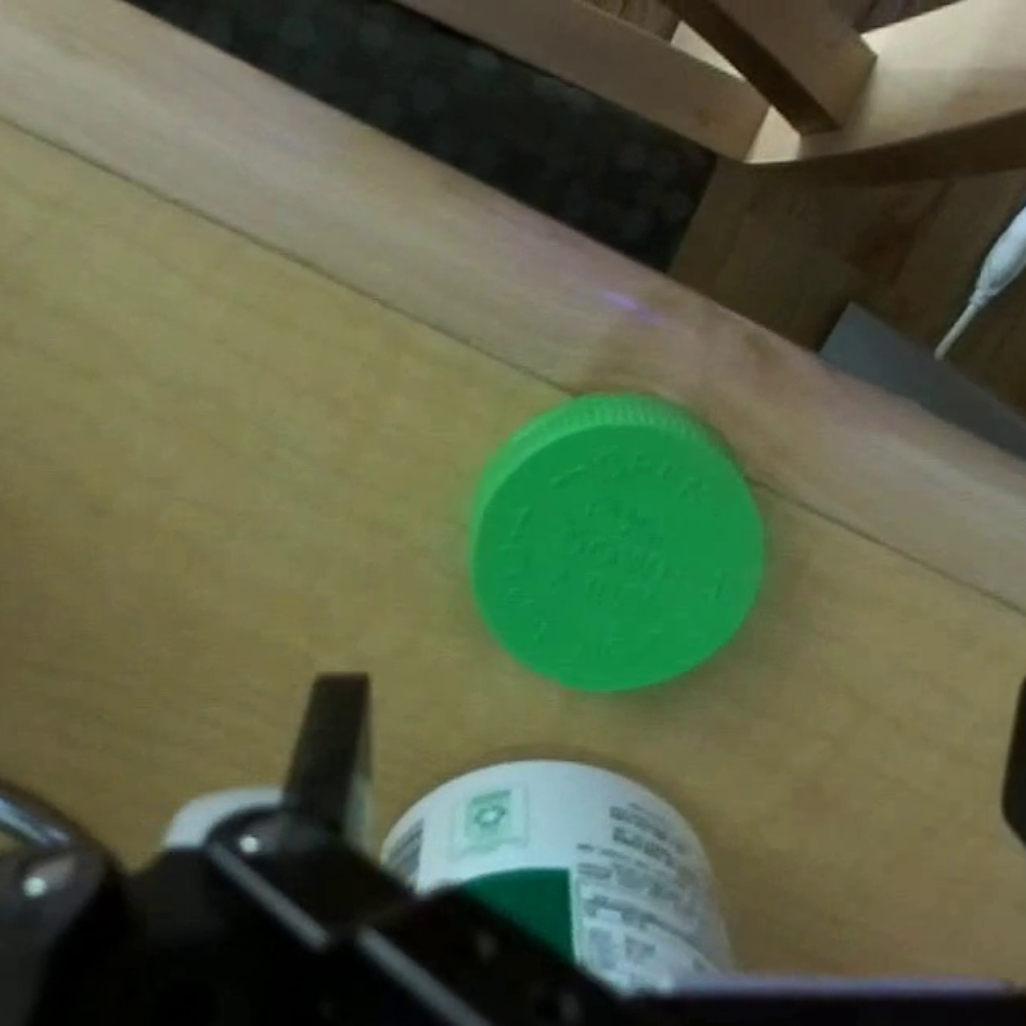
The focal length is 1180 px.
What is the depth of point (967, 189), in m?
0.979
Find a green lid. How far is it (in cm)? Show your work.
Location: (618, 534)
Edge pixels: (616, 396), (616, 689)
Size in the image = 689 - 396 = 293 px
Real size ≈ 6.0 cm
Distance = focal length * real size / size in the image = 1180 * 6.0 / 293 = 24.2 cm
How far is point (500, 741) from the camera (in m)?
0.272
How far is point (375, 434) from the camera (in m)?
0.244
